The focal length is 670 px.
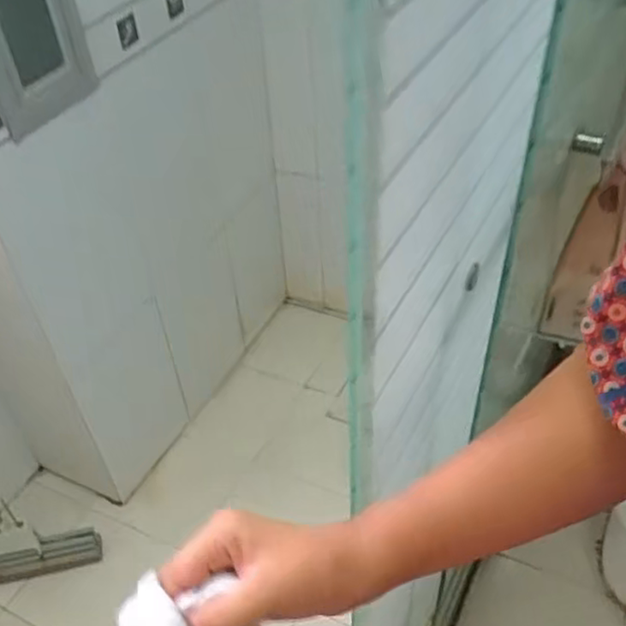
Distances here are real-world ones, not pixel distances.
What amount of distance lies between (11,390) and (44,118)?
2.305 feet

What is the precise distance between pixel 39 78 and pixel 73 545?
0.950 m

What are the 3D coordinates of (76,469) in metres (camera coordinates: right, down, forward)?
(-0.614, 0.412, 1.660)

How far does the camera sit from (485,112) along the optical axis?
0.480 meters

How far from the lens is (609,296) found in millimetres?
371

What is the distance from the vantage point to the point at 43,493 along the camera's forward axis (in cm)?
162.4

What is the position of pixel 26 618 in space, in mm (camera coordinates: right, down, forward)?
(-637, 679, 1360)

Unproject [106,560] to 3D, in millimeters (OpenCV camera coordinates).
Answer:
(-496, 597, 1504)

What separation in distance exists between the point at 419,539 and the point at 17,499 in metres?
1.515

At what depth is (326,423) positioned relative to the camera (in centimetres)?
177.8

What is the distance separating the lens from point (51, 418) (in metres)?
1.649

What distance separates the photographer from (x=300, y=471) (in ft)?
5.644

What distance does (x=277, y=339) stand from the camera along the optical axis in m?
2.043

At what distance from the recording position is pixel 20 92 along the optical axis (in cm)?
112.5

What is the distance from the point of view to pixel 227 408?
72.74 inches
